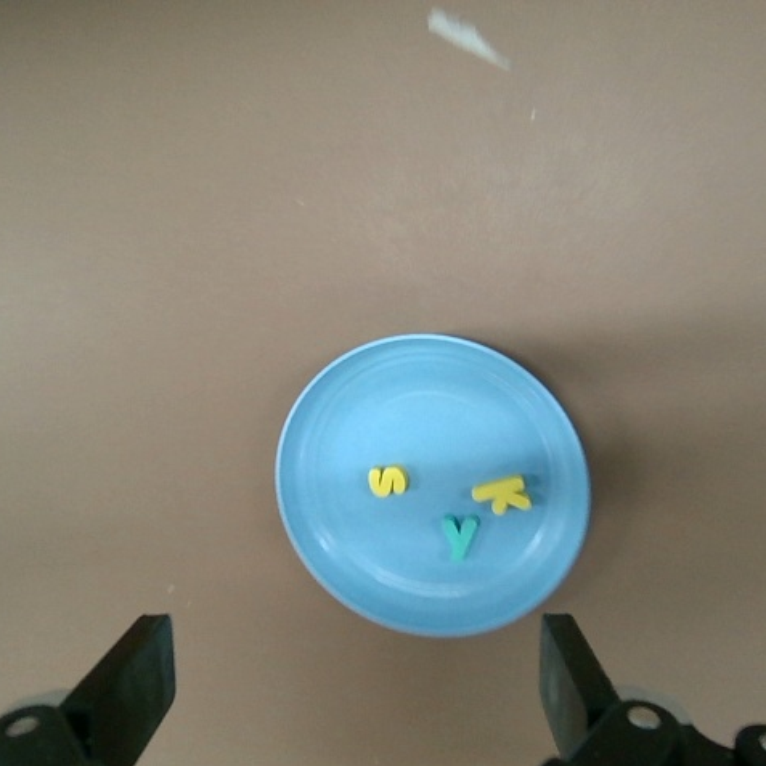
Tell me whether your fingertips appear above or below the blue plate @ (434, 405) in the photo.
below
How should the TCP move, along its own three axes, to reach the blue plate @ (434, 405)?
right by 0.033 m; up by 0.033 m; forward by 0.236 m
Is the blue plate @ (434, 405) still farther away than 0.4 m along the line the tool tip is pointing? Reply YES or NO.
NO
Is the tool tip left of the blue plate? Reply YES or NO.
YES
